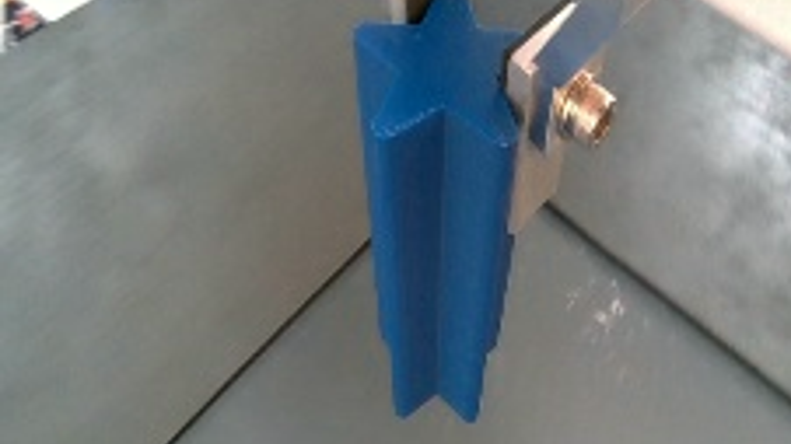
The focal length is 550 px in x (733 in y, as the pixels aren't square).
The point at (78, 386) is 52 millimetres above the table.
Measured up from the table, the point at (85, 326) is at 69 millimetres.
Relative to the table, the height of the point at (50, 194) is 117 millimetres.
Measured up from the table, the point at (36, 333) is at 79 millimetres.
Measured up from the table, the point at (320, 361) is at 0 millimetres.
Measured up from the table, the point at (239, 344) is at 17 millimetres.
